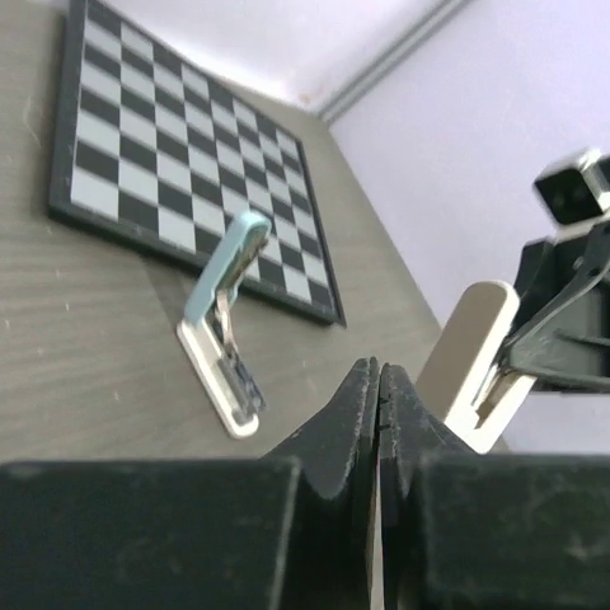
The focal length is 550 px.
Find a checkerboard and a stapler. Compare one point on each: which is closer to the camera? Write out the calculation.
Checkerboard: pixel (170, 155), depth ≈ 51.7 cm
Stapler: pixel (205, 329), depth ≈ 42.7 cm
Compare the depths: 42.7 < 51.7
Closer to the camera: stapler
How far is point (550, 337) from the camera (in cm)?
28.5
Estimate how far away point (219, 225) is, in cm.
51.8
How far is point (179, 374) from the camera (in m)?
0.419
